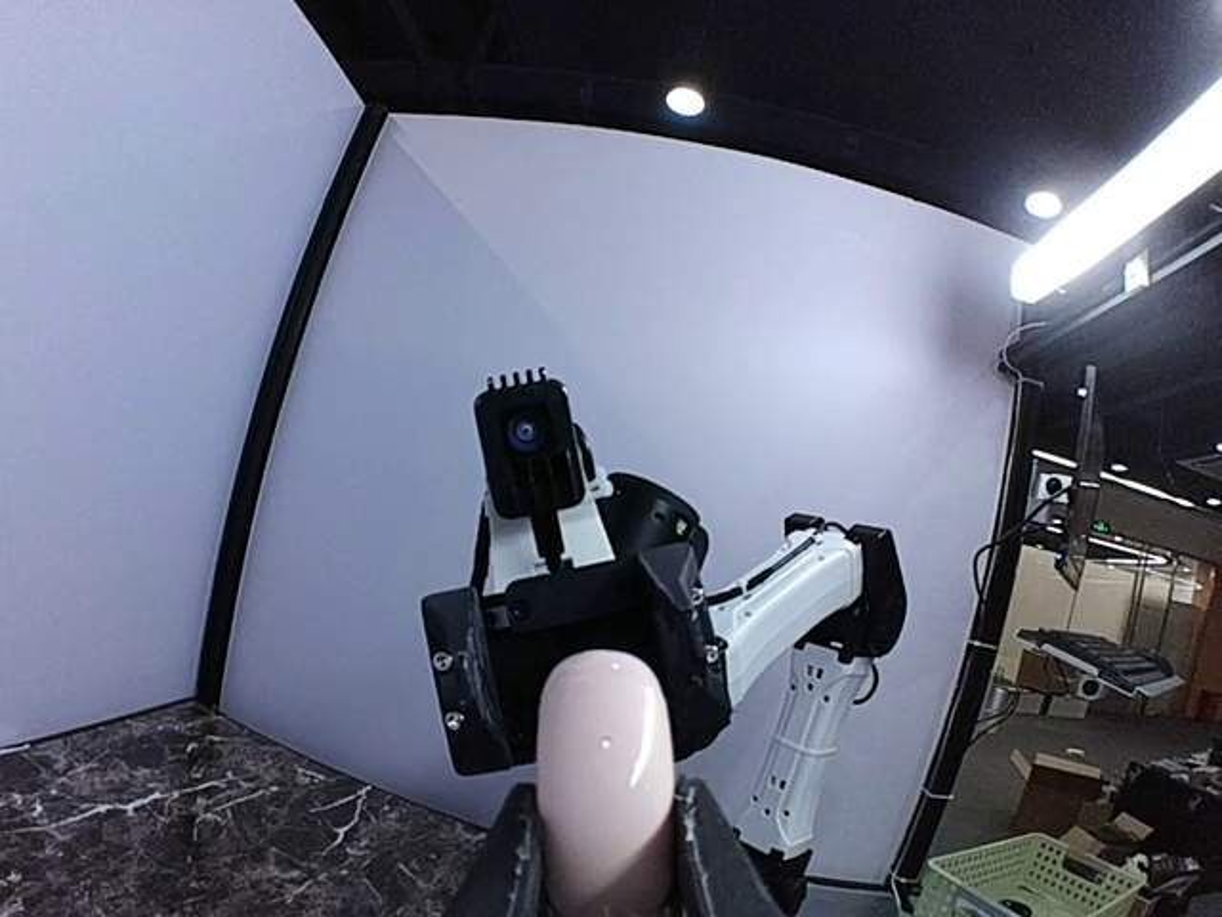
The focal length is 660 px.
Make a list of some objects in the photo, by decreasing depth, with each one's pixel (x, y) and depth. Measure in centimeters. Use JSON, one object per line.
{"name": "cardboard box", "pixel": [1053, 799], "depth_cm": 254.0}
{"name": "cardboard box", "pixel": [1096, 814], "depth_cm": 235.1}
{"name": "cardboard box", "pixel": [1030, 702], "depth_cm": 69.2}
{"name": "cardboard box", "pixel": [1072, 707], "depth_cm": 69.1}
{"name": "cardboard box", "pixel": [1041, 673], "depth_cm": 68.6}
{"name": "monitor", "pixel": [1079, 520], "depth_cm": 59.3}
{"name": "black keyboard", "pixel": [1127, 671], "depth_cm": 54.7}

